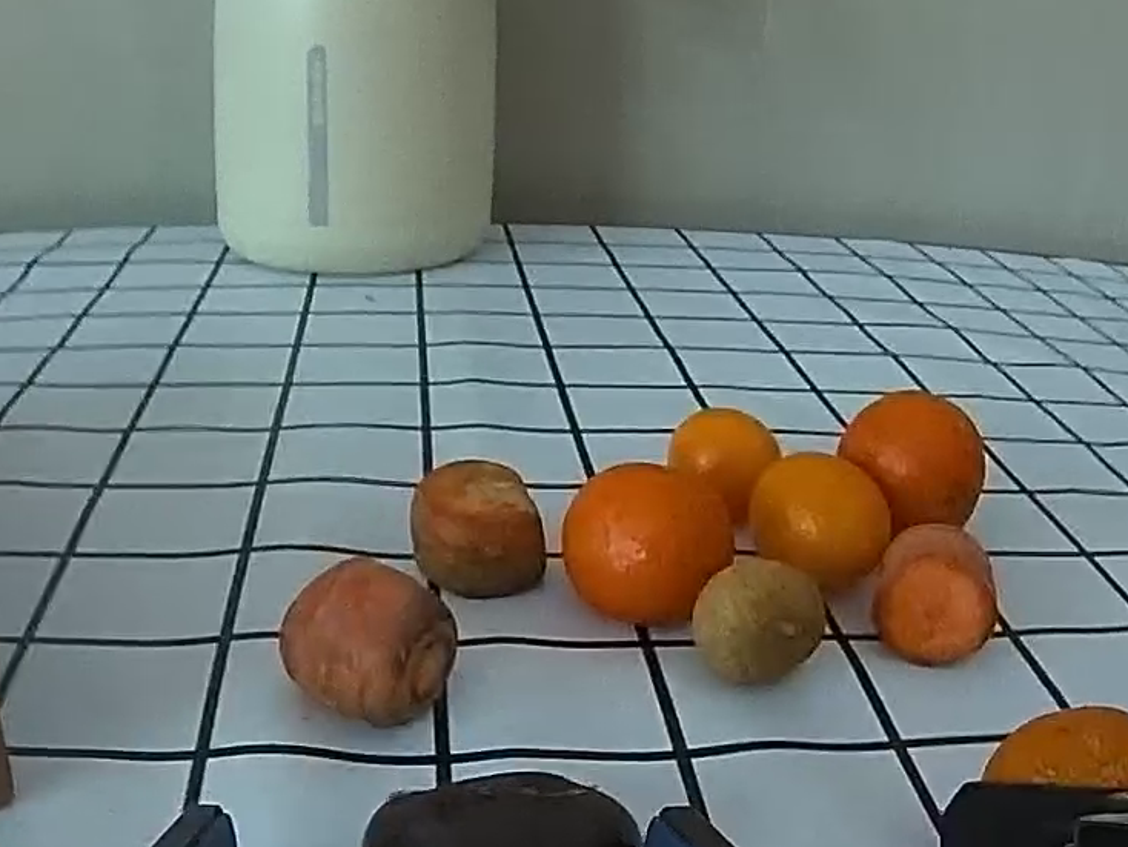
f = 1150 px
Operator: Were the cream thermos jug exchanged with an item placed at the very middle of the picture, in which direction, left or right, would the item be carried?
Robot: Left.
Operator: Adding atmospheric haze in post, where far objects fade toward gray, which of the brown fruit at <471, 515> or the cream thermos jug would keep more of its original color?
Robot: The brown fruit.
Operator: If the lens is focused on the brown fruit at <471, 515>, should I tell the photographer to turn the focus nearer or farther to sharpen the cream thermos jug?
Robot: Farther.
